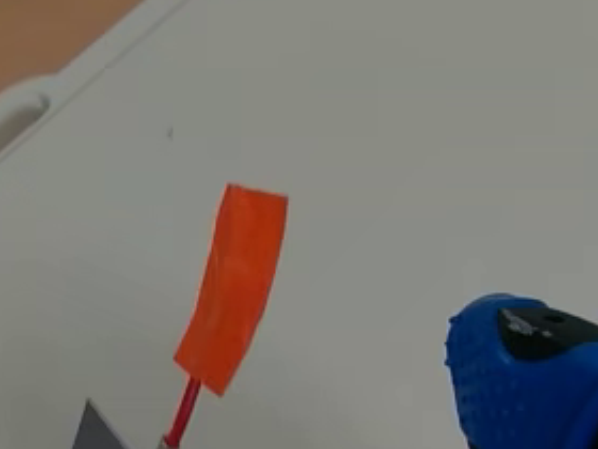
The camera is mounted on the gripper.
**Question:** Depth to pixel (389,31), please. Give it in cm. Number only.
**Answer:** 39.2

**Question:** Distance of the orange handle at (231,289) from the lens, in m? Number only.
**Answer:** 0.143

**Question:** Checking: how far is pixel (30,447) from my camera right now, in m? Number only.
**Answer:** 0.286

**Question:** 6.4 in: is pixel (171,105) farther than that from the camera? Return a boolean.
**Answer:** True

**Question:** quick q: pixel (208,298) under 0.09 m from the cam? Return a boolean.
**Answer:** False

